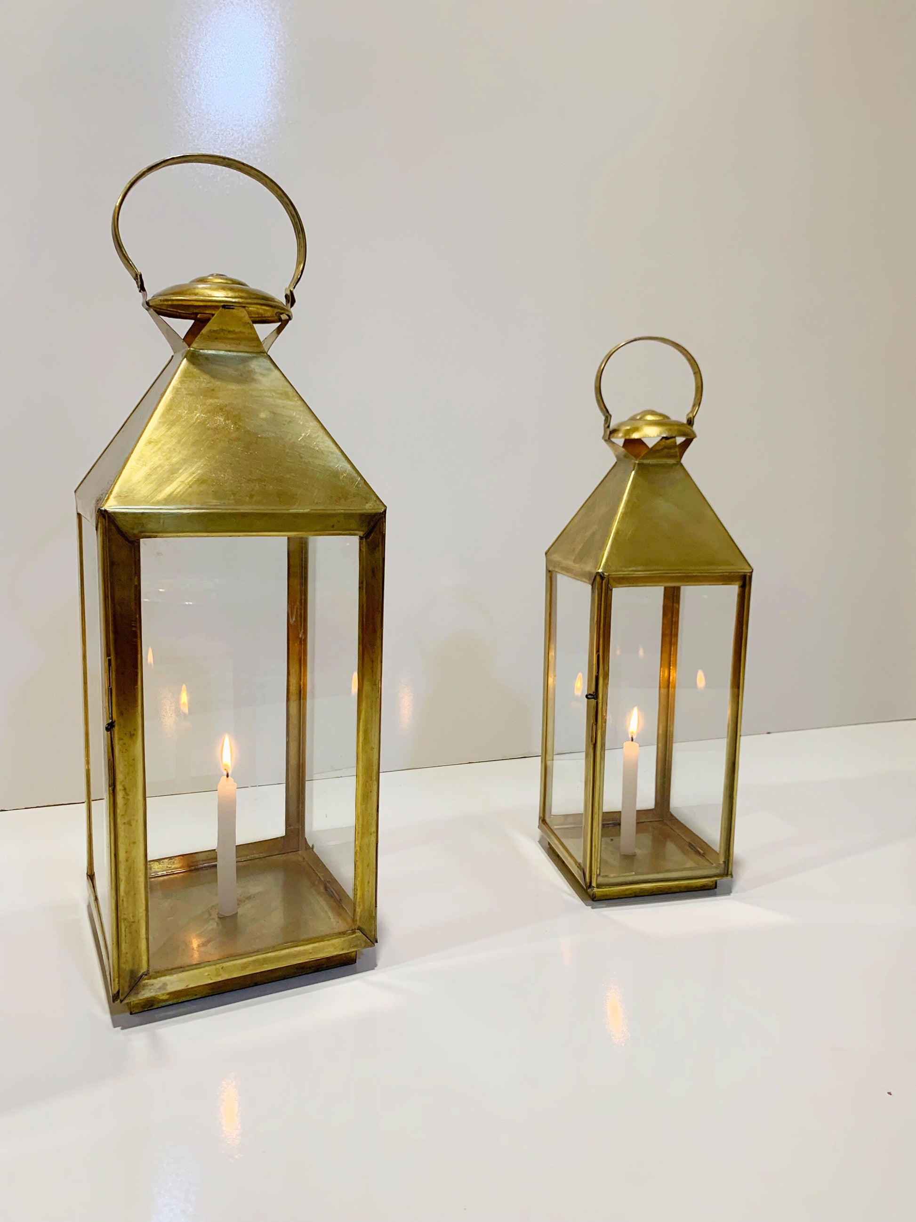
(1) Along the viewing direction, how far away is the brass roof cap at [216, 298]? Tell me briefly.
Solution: I'd say 32.3 inches.
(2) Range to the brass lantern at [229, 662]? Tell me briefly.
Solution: Somewhere near 33.2 inches.
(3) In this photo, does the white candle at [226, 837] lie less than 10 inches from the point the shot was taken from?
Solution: No.
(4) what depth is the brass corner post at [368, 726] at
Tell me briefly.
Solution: Roughly 34.7 inches from the viewpoint.
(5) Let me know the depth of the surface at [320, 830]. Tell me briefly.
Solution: 36.1 inches from the camera.
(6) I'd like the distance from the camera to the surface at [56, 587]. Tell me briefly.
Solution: 47.2 inches or so.
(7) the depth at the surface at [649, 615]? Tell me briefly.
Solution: It's about 40.1 inches away.
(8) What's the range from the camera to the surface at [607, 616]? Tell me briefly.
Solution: 38.6 inches.
